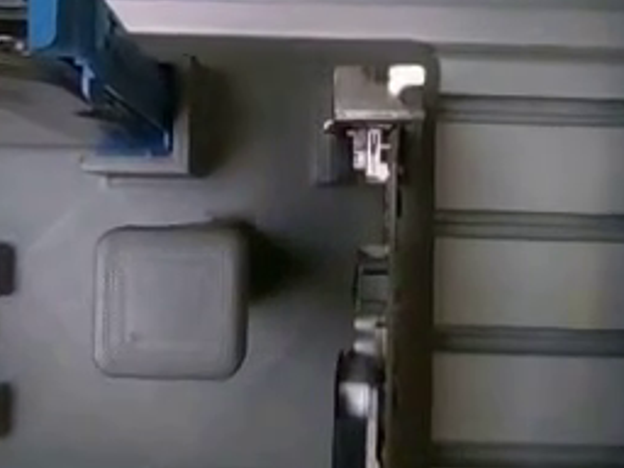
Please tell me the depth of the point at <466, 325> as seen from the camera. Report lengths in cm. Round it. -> 33cm
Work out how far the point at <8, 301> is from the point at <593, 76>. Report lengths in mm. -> 213mm
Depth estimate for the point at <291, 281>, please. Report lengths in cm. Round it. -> 32cm
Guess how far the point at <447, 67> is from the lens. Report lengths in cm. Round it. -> 33cm
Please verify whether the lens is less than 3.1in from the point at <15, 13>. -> no
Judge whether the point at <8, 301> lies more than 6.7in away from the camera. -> yes
